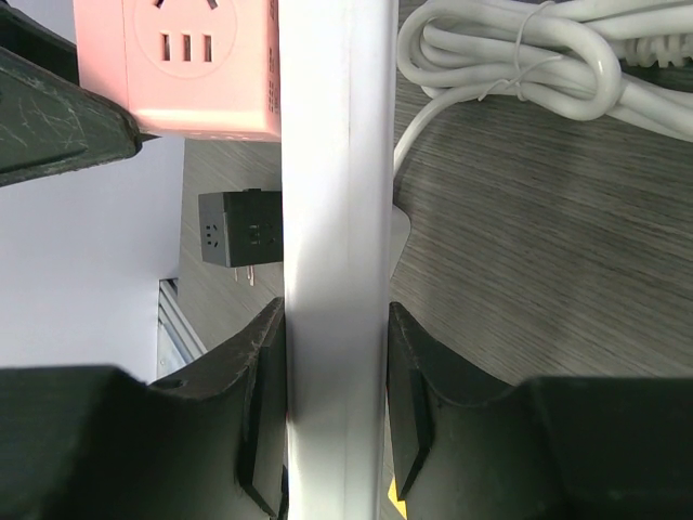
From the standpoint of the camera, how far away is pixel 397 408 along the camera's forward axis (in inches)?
4.38

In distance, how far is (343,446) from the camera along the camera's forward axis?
0.13 metres

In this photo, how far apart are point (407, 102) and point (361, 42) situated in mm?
151

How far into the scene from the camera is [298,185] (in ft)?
0.37

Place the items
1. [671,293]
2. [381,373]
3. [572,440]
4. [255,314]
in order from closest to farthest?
[572,440], [381,373], [671,293], [255,314]

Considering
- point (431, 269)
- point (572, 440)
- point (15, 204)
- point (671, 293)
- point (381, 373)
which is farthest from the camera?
point (15, 204)

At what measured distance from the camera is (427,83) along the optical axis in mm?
206

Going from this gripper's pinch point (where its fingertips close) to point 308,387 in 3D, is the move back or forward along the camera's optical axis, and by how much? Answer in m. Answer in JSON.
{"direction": "back", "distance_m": 0.026}

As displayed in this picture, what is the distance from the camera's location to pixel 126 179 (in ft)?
1.89

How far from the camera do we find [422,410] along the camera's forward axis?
0.07 m

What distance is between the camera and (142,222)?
2.029 ft

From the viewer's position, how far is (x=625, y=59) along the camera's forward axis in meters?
0.15

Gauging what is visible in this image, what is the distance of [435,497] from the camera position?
73 mm

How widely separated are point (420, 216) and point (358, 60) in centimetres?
15.1

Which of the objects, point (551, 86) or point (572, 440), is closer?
point (572, 440)

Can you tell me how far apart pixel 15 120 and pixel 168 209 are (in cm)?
54.1

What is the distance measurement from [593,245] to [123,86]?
0.18 metres

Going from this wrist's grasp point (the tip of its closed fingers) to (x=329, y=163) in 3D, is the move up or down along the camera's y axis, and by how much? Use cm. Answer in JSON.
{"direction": "up", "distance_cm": 4.3}

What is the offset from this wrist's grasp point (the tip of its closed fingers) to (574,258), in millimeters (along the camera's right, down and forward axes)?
(102, -18, 35)

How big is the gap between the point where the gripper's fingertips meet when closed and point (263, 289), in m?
0.28

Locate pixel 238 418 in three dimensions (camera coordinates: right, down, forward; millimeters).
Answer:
(-18, 26, 70)

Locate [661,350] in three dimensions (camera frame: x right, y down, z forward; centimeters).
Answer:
(12.1, 3.5, 16.2)

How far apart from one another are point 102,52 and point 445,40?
0.14m

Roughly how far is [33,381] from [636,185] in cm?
19.2

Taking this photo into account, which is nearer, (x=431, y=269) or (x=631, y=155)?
(x=631, y=155)

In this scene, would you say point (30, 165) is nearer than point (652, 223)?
Yes

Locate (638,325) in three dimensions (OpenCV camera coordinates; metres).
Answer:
(0.116, 0.026, 0.167)
